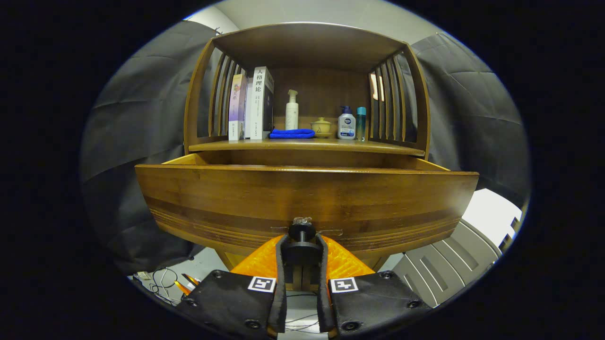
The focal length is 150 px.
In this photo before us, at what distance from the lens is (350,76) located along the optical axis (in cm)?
51.6

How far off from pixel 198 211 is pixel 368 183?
19.1cm

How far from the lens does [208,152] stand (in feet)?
1.006

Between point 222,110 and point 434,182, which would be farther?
point 222,110

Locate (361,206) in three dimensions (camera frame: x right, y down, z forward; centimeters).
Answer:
(5.3, 3.3, 14.0)

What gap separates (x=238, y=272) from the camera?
7.0 centimetres

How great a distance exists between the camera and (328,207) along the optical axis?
0.141 m

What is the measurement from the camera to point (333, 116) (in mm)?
582

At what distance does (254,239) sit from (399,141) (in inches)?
17.19

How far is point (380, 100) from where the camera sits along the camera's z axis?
456 mm

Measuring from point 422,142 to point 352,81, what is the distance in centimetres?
46.1

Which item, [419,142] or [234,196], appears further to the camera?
[419,142]

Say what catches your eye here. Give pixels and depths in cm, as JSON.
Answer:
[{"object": "drawer knob", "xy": [302, 232], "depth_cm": 13.0}, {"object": "tabletop", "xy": [307, 145], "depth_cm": 27.9}, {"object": "cabinet", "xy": [307, 85], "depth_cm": 53.3}]

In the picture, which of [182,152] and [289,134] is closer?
[289,134]

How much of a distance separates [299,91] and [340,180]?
0.577 meters

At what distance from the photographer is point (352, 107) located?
1.862 feet

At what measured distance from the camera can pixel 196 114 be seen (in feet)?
0.882

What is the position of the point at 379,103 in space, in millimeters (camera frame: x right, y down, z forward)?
(270, -307, 463)
